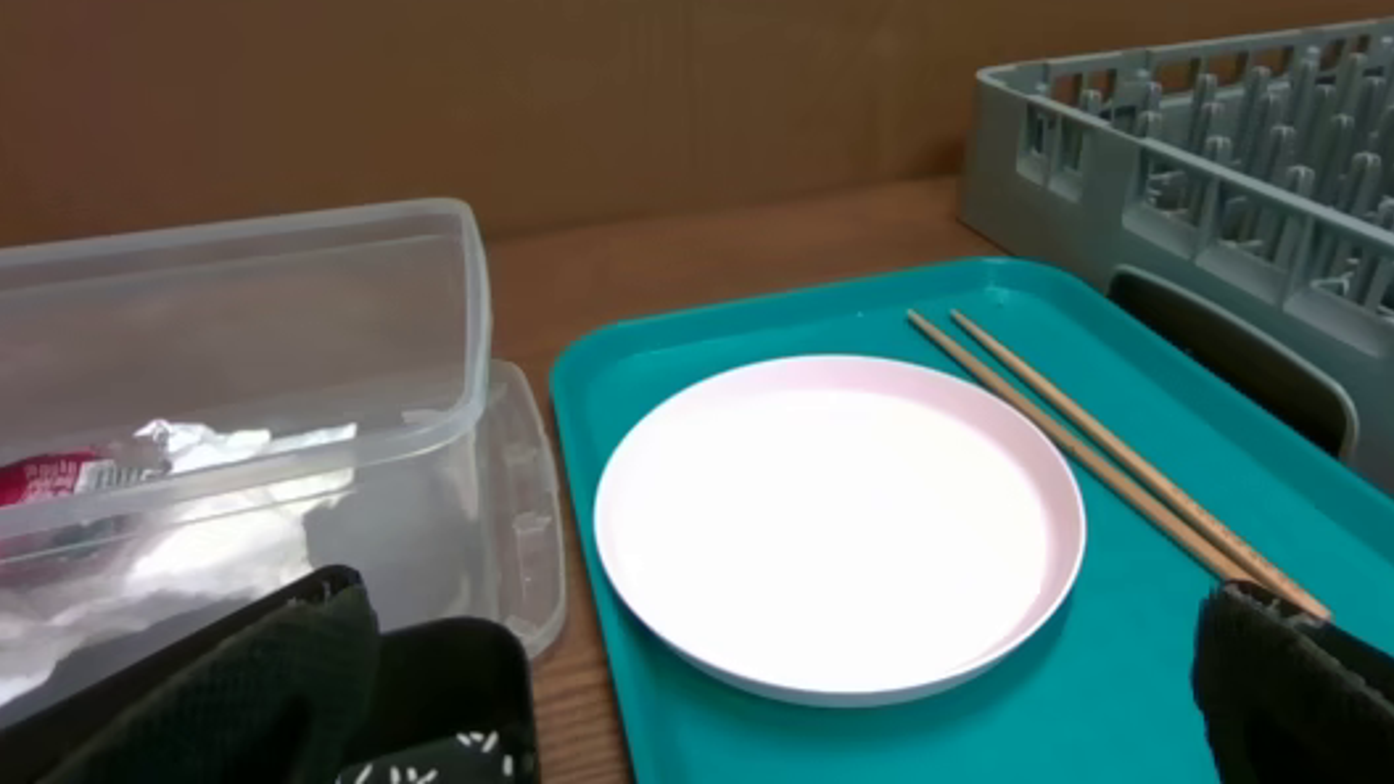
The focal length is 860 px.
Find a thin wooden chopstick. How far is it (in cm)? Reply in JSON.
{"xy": [1141, 468], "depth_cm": 36.7}
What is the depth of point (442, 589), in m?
0.267
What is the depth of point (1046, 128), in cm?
52.4
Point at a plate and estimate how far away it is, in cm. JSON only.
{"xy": [843, 510], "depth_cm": 34.9}
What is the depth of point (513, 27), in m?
0.536
